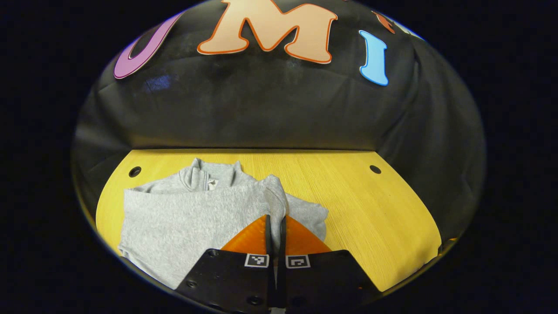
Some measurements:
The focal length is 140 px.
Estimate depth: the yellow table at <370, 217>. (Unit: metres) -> 0.269
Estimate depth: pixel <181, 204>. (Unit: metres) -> 0.212
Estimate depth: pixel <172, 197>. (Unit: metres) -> 0.218
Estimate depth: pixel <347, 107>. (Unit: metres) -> 0.366
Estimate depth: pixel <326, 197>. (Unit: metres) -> 0.316
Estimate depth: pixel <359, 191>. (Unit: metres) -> 0.343
